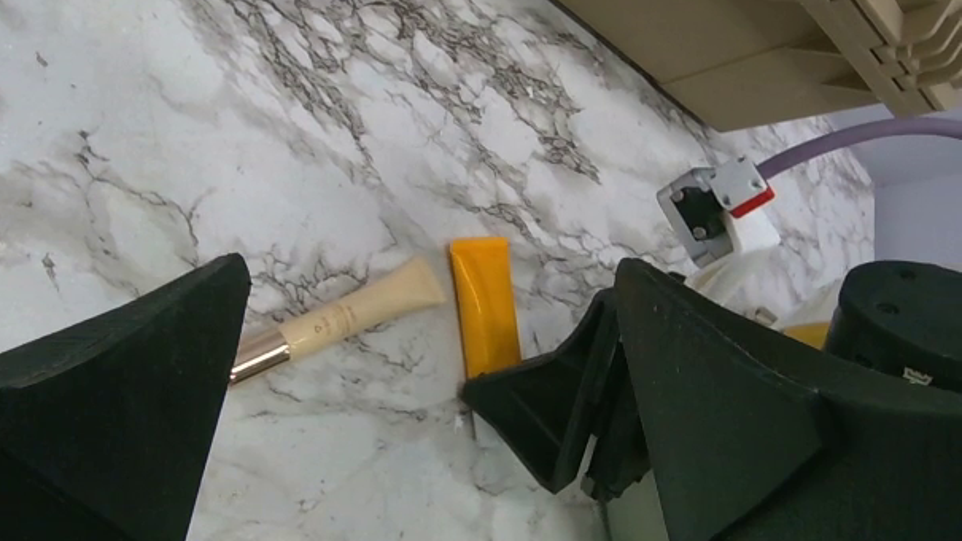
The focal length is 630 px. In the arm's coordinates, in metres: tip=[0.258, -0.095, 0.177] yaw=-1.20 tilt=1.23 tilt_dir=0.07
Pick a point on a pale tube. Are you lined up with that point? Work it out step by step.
Pale tube: at (409, 288)
Going straight down, the gripper lands at: (199, 306)
Gap right in the picture ~ 0.104 m
Gap up in the picture ~ 0.013 m
Picture right, in the arm's axes = (cos(yaw), sin(yaw)) = (cos(-1.20), sin(-1.20)) = (0.362, -0.932)
Picture up, in the arm's axes = (-sin(yaw), cos(yaw)) = (0.932, 0.362)
Move = gap right * picture right + gap up * picture up = 0.104 * (0.362, -0.932) + 0.013 * (0.932, 0.362) = (0.050, -0.092) m
Goal = tip + move = (0.258, -0.095) + (0.050, -0.092) = (0.308, -0.187) m
Distance to move = sqrt(0.050**2 + (-0.092)**2) = 0.105 m
Lined up (within 0.02 m)? 0.105 >= 0.02, so no
